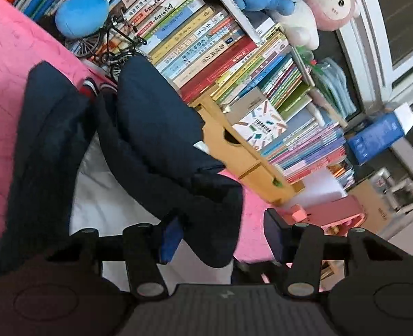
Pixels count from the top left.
How far is the blue ball at (81, 14) from where the picture was taken? Measure in cm.
25.5 centimeters
From the camera, how far is the small bicycle model at (114, 43)? Measure in cm.
35.2 centimeters
Tell me which of the point at (231, 15) and the point at (388, 265) is more distant from the lens.
The point at (231, 15)
